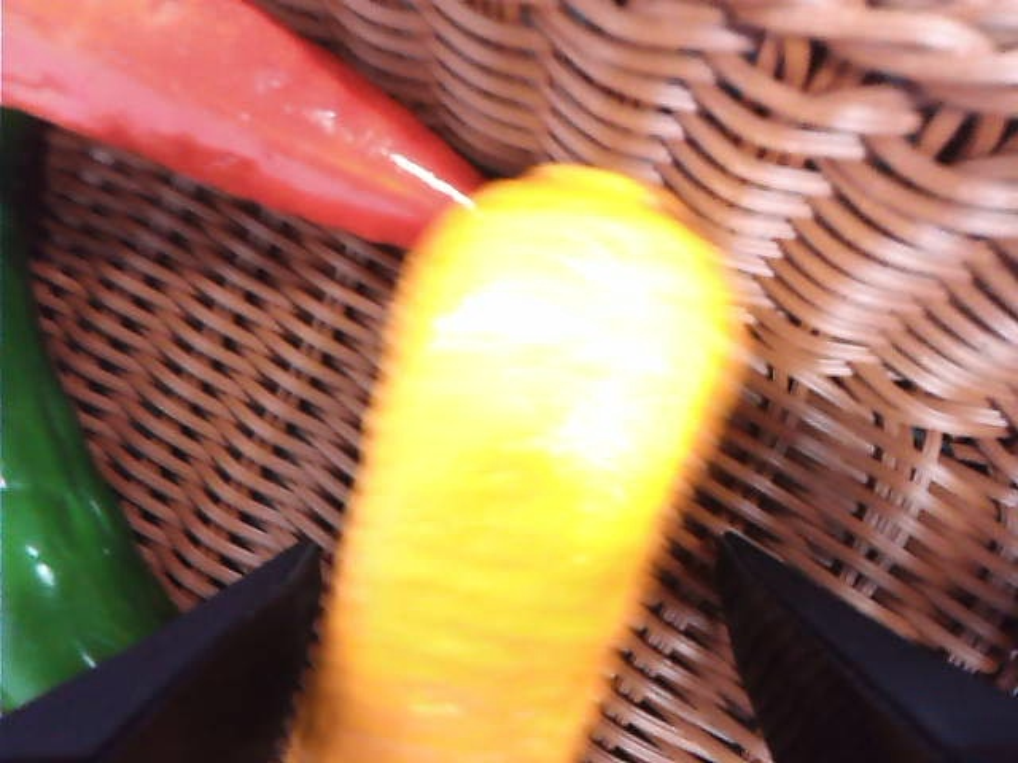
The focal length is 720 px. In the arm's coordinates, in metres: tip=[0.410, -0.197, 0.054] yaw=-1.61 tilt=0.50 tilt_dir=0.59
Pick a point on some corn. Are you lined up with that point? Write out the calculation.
Corn: at (532, 479)
Where the gripper would land: (526, 555)
Offset right in the picture ≈ 0.011 m
Offset up in the picture ≈ 0.016 m
Picture right, in the arm's axes = (cos(yaw), sin(yaw)) = (cos(-1.61), sin(-1.61)) = (-0.039, -0.999)
Picture up, in the arm's axes = (-sin(yaw), cos(yaw)) = (0.999, -0.039)
Move = offset right × picture right + offset up × picture up = 0.011 × (-0.039, -0.999) + 0.016 × (0.999, -0.039) = (0.016, -0.012) m
Goal = tip + move = (0.410, -0.197) + (0.016, -0.012) = (0.426, -0.209) m
Distance to move = √(0.016² + (-0.012)²) = 0.02000 m
Lined up (within 0.02 m)? 0.02000 ≥ 0.02, so no
